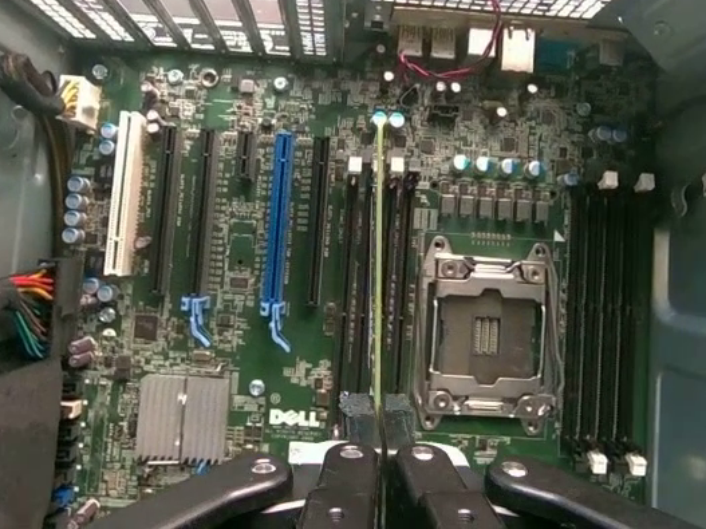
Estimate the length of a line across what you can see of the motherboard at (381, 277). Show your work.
Actual span ≈ 26.4 cm
Edges: (87, 282), (581, 275)
Apparent span = √((581 − 87)² + (282 − 275)²) = 494 px
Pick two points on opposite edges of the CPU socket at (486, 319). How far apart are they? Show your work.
Actual span ≈ 8.4 cm
Edges: (482, 416), (490, 258)
Apparent span = √((490 − 482)² + (416 − 258)²) = 158 px
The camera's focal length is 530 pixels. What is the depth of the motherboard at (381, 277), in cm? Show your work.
Depth = focal length × actual span / apparent span = 530 × 26.4 / 494 = 28.3 cm
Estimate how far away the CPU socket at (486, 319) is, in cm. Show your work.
Depth = focal length × actual span / apparent span = 530 × 8.4 / 158 = 28.2 cm
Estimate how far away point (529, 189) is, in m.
0.292
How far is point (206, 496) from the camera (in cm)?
8.9
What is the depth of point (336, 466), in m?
0.103
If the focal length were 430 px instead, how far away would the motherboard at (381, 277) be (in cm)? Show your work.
Depth = focal length × actual span / apparent span = 430 × 26.4 / 494 = 23.0 cm
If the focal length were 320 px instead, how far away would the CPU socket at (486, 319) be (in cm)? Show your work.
Depth = focal length × actual span / apparent span = 320 × 8.4 / 158 = 17.0 cm
